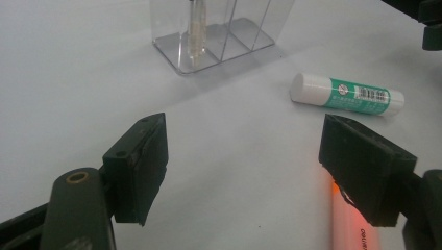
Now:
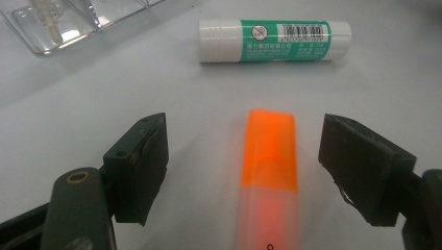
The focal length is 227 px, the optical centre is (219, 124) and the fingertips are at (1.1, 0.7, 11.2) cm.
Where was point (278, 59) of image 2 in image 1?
[349, 109]
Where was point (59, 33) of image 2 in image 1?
[199, 63]
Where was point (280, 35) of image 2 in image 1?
[356, 94]
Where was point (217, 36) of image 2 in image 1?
[315, 87]
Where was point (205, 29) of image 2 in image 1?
[308, 80]
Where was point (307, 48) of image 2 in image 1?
[371, 105]
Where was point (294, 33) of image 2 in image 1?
[365, 94]
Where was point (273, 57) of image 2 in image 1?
[346, 107]
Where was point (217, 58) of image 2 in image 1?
[309, 101]
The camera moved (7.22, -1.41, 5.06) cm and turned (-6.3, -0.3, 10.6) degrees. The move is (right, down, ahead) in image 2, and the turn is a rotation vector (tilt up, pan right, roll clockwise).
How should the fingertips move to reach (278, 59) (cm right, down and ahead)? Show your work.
Same point in image 1: (349, 109)
Lens distortion: small
Without the rotation = (349, 109) rotated by (6.3, 0.3, -10.6) degrees = (346, 59)
Shift in x = 346 - 278 = 68 px
Pixels from centre = 346 - 219 = 127 px
Depth = (focal length * move right - pixels from centre * move ahead) / shift = (227 * 7.22 - 127 * 5.06) / 68 = (1638.94 - 642.62) / 68 = 996.32 / 68 = 14.7 cm
Right of the camera = (x - centre x) * depth / focal length = (278 - 219) * 14.7 / 227 = 3.8 cm
Down from the camera = (y - centre y) * depth / focal length = (59 - 124) * 14.7 / 227 = -4.2 cm
From the fingertips = (right, down, depth) - fingertips = (3.8, -4.2, 14.7) - (1.1, 0.7, 11.2) = (2.7, -4.9, 3.5) cm
Would the fingertips close on that exact spot? no
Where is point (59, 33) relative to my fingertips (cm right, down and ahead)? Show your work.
Same point in image 1: (199, 63)
Lens distortion: small
Without the rotation = (199, 63) rotated by (6.3, 0.3, -10.6) degrees = (186, 40)
Shift in x = 186 - 59 = 127 px
Pixels from centre = 186 - 219 = -33 px
Depth = (focal length * move right - pixels from centre * move ahead) / shift = (227 * 7.22 - (-33) * 5.06) / 127 = (1638.94 - (-166.98)) / 127 = 1805.92 / 127 = 14.2 cm
Right of the camera = (x - centre x) * depth / focal length = (59 - 219) * 14.2 / 227 = -10.0 cm
Down from the camera = (y - centre y) * depth / focal length = (33 - 124) * 14.2 / 227 = -5.7 cm
From the fingertips = (right, down, depth) - fingertips = (-10.0, -5.7, 14.2) - (1.1, 0.7, 11.2) = (-11.1, -6.4, 3.0) cm
Would the fingertips close on that exact spot? no
